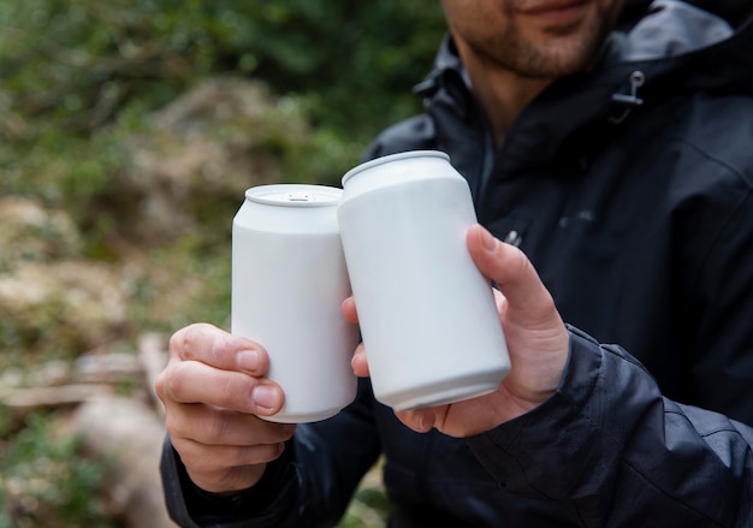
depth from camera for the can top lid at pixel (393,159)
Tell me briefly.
The can top lid at pixel (393,159) is at a depth of 23.7 in.
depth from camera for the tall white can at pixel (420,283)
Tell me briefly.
The tall white can at pixel (420,283) is at a depth of 23.0 in.
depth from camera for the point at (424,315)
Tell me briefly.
The point at (424,315) is at a depth of 23.0 in.
